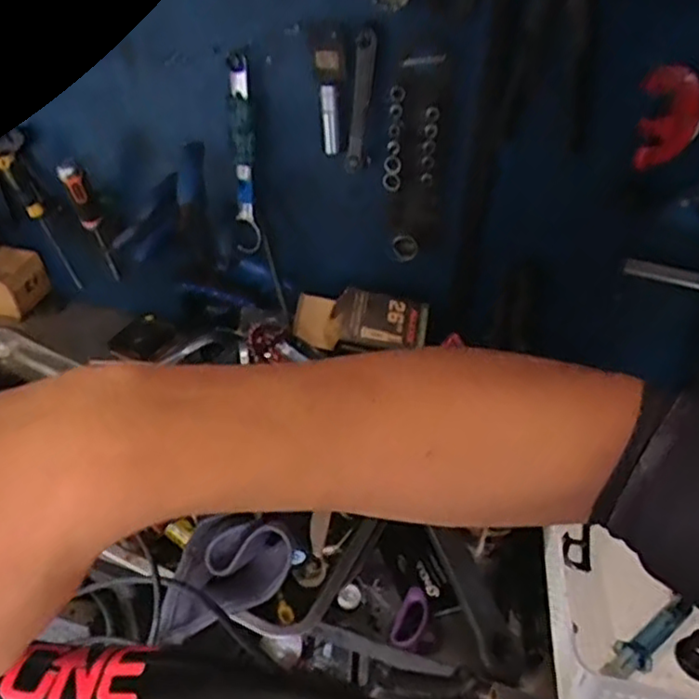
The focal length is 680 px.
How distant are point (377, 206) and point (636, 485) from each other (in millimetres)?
612

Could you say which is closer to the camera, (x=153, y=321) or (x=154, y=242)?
(x=154, y=242)

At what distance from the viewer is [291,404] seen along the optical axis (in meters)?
0.238

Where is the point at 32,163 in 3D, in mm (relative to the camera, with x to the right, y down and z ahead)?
(-477, -280, 1020)

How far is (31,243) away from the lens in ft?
3.588

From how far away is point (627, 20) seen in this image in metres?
0.623

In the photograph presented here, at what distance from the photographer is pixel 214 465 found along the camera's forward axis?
21.8 centimetres

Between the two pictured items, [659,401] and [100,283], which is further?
[100,283]

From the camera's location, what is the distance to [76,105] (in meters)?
0.951

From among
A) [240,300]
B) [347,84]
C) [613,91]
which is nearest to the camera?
[613,91]

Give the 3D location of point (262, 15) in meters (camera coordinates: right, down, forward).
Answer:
(-0.101, -0.387, 0.786)

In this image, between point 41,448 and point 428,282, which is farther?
point 428,282

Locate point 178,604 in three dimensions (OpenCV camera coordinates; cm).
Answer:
(-14.8, 22.0, 58.4)

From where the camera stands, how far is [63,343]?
115.8 centimetres

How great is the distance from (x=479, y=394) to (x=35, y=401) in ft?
0.513

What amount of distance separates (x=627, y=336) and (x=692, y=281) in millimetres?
96

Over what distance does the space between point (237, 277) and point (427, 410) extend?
74.0 cm

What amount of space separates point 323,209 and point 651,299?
1.345 feet

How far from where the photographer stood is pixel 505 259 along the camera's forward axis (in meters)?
0.836

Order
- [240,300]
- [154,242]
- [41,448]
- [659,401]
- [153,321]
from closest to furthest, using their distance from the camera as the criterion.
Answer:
[41,448], [659,401], [154,242], [240,300], [153,321]

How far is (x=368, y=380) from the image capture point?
0.253 meters

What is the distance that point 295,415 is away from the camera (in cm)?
23.6

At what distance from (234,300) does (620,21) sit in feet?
1.963
